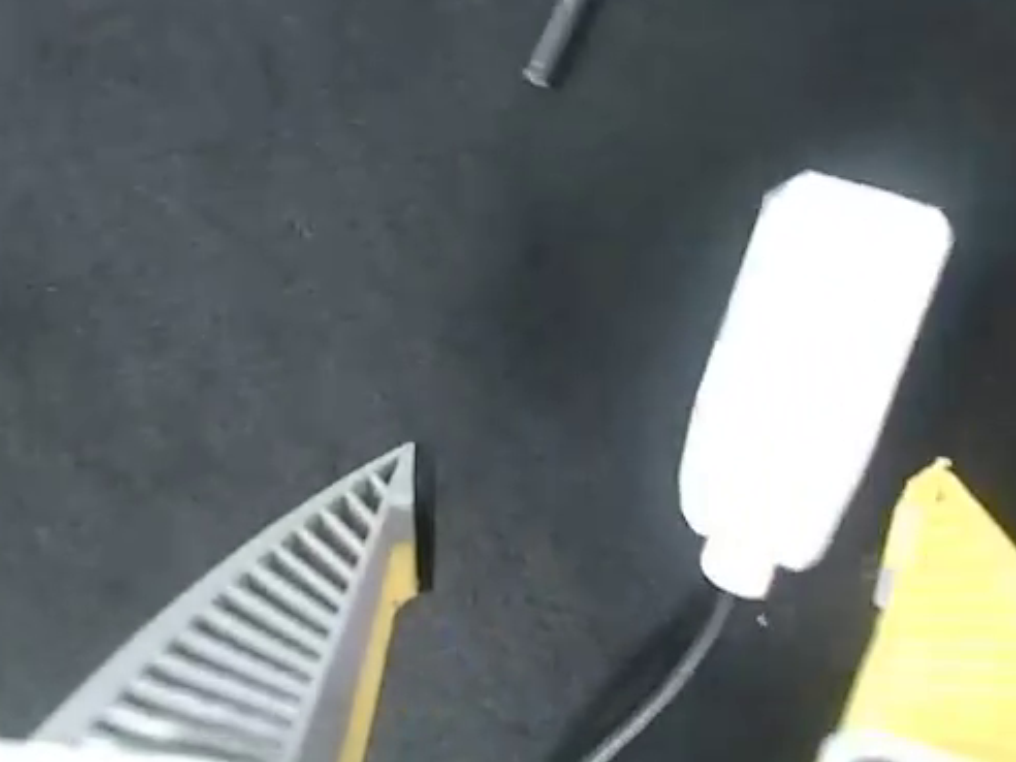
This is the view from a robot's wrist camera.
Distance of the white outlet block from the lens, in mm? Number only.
116

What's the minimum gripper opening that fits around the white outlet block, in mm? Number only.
23

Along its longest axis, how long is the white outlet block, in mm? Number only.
58

